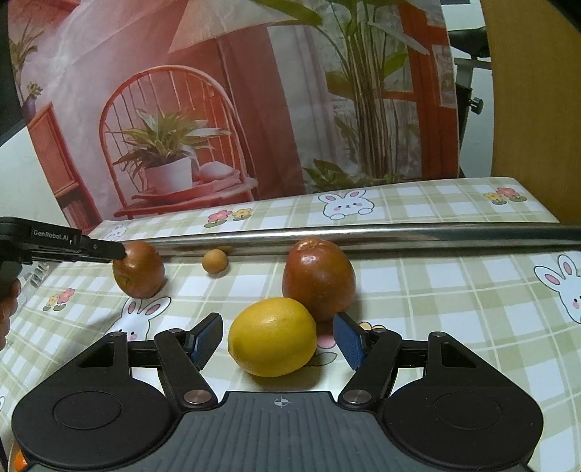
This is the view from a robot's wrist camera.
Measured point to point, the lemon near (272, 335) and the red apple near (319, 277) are 6.2 centimeters apart.
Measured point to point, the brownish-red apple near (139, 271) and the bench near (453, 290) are 35.3 centimeters apart.
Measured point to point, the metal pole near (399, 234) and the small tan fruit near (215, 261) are 22.5 centimeters apart.
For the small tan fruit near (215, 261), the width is 3.5 centimeters.
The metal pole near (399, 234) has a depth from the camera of 28.2 centimeters.
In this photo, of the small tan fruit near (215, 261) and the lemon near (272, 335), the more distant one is the small tan fruit.
